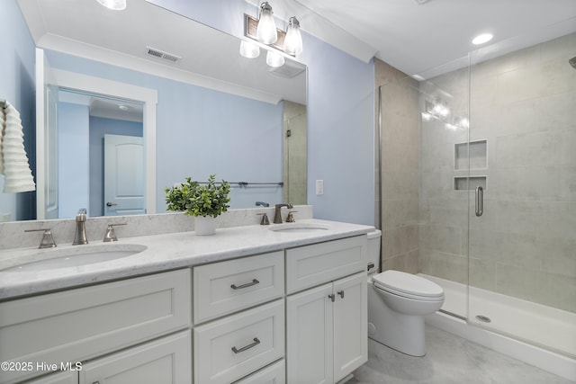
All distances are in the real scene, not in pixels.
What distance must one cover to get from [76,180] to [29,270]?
41 centimetres

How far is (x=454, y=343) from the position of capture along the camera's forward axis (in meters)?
1.88

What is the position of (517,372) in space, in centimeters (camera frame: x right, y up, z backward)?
(140, -110, -157)

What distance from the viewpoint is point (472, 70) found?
2459 mm

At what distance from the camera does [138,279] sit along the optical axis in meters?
0.76

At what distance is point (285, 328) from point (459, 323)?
64.9 inches

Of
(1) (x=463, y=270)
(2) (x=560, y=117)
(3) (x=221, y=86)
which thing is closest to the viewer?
(3) (x=221, y=86)

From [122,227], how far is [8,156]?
459 millimetres

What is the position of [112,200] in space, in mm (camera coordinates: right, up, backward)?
(-813, -37, -1196)

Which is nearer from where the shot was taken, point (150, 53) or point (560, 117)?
point (150, 53)

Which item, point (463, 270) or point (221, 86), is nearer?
point (221, 86)

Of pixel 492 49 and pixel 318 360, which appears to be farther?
pixel 492 49

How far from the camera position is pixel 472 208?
2.53 metres

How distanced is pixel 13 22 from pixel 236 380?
1571 millimetres

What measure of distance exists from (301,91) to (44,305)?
175cm

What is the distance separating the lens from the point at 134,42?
4.08ft

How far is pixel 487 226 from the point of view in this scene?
7.96 ft

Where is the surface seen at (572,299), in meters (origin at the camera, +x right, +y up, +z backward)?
(2.19, -0.82, -1.99)

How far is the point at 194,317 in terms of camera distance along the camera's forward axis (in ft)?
2.81

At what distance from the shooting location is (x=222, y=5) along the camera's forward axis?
4.87 ft

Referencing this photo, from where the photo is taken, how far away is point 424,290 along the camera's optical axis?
1686 mm

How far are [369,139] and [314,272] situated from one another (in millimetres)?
1553

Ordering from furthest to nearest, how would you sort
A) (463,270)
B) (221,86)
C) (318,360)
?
(463,270) → (221,86) → (318,360)
